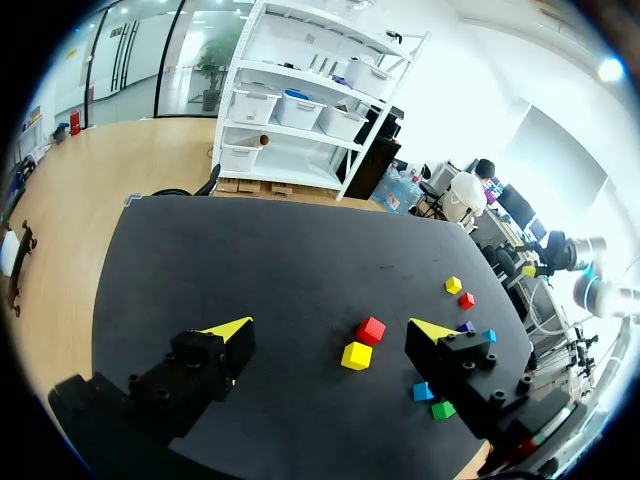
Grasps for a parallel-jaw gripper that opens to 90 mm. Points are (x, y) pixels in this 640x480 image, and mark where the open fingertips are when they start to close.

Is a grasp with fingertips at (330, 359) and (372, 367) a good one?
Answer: Yes

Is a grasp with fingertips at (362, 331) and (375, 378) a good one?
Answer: No

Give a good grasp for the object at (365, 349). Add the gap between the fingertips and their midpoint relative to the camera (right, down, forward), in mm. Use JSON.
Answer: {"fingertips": [[329, 361], [375, 358]], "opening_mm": 76, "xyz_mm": [34, 167, 270]}

